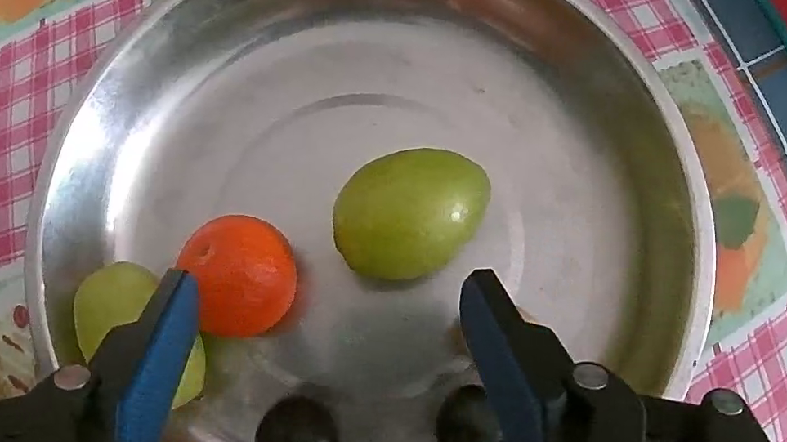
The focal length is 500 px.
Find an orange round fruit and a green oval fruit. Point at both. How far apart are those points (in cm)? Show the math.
Orange round fruit: pixel (239, 261), depth: about 14.4 cm
Green oval fruit: pixel (403, 216), depth: about 14.3 cm
Gap in the image plane: about 4.9 cm
Depth gap = 14.4 - 14.3 = 0.1 cm
Straight-line distance = sqrt(gap in the image plane^2 + depth gap^2) = sqrt(4.9^2 + 0.1^2) = 4.9 cm
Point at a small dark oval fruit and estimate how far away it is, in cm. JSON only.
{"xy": [298, 430], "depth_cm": 13.7}
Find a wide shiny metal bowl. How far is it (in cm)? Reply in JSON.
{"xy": [312, 55], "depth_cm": 20.2}
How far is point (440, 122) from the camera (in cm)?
18.8
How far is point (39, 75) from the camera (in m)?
0.223
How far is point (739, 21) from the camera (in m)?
0.188
